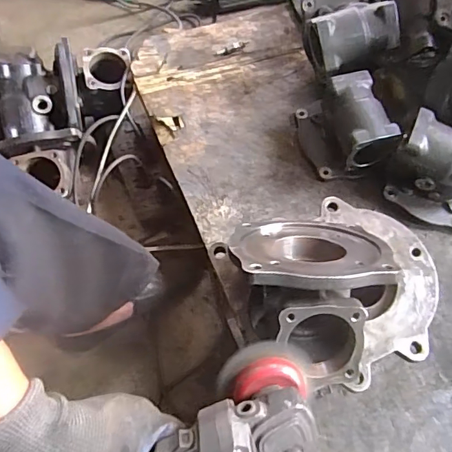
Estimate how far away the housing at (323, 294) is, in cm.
45.7
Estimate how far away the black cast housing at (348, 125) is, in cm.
71.7
